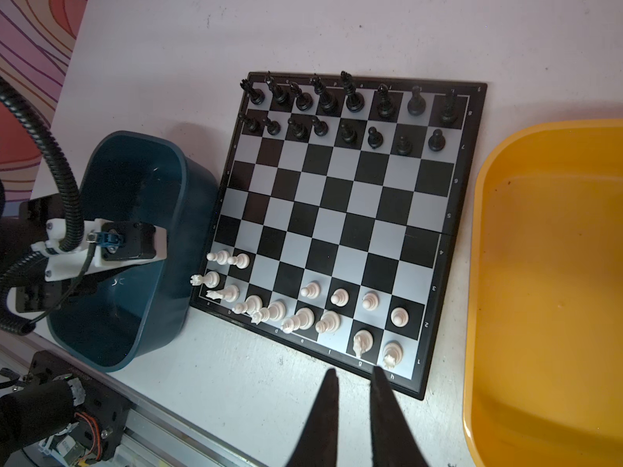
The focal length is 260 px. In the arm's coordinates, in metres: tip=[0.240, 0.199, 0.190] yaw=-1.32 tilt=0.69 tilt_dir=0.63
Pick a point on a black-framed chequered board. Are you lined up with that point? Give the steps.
Black-framed chequered board: pixel (340, 215)
Spot straight below the gripper: (396, 319)
Error right in the picture ≈ -0.057 m
Error up in the picture ≈ 0.097 m
Picture right, in the arm's axes = (cos(yaw), sin(yaw)) = (cos(-1.32), sin(-1.32)) = (0.248, -0.969)
Picture up, in the arm's axes = (-sin(yaw), cos(yaw)) = (0.969, 0.248)
Move = error right * picture right + error up * picture up = -0.057 * (0.248, -0.969) + 0.097 * (0.969, 0.248) = (0.080, 0.079) m
New position = tip + move = (0.240, 0.199) + (0.080, 0.079) = (0.320, 0.278) m
Length of the move = sqrt(0.080^2 + 0.079^2) = 0.112 m
Lined up (within 0.02 m)? 0.112 >= 0.02, so no
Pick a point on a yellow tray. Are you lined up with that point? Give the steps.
Yellow tray: pixel (602, 339)
Spot straight below the gripper: (396, 319)
Error right in the picture ≈ 0.163 m
Error up in the picture ≈ -0.012 m
Picture right, in the arm's axes = (cos(yaw), sin(yaw)) = (cos(-1.32), sin(-1.32)) = (0.248, -0.969)
Picture up, in the arm's axes = (-sin(yaw), cos(yaw)) = (0.969, 0.248)
Move = error right * picture right + error up * picture up = 0.163 * (0.248, -0.969) + (-0.012) * (0.969, 0.248) = (0.029, -0.161) m
New position = tip + move = (0.240, 0.199) + (0.029, -0.161) = (0.269, 0.038) m
Length of the move = sqrt(0.029^2 + (-0.161)^2) = 0.164 m
Lined up (within 0.02 m)? 0.164 >= 0.02, so no
